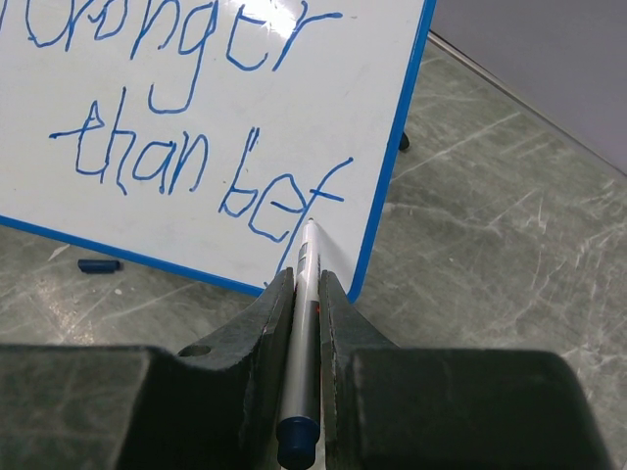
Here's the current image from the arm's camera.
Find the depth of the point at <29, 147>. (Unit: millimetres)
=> It's roughly 232 millimetres from the lens.
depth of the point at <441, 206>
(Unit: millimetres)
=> Estimated at 502 millimetres.
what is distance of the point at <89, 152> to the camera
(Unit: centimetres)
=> It's roughly 22.8 centimetres from the lens.
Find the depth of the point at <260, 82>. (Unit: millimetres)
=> Somewhere near 211 millimetres.
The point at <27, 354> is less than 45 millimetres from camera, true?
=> yes
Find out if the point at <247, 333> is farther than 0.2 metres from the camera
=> no
